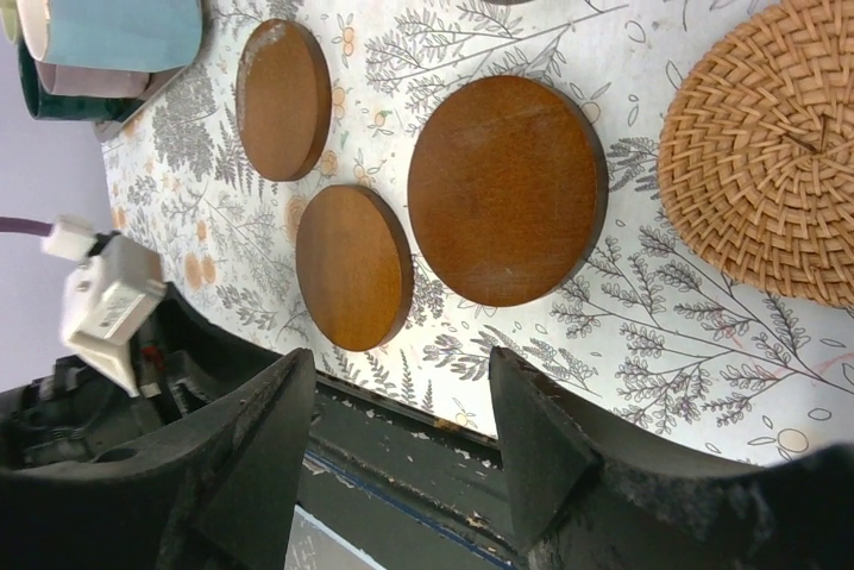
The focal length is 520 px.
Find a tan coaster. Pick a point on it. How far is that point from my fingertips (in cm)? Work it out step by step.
Where the fingertips would meet: at (401, 355), depth ≈ 14.9 cm
Tan coaster: at (506, 183), depth ≈ 24.0 cm
Forward = object depth - fingertip depth = 24.0 - 14.9 = 9.1 cm
Right of the fingertips ≈ 4.8 cm
Down from the fingertips ≈ -6.8 cm
Distance = √(forward² + right² + down²) = √(9.1² + 4.8² + (-6.8)²) = 12.3 cm
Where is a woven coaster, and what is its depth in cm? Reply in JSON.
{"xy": [783, 145], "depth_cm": 16.7}
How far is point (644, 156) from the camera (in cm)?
20.5
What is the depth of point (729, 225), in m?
0.184
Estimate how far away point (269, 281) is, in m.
0.431
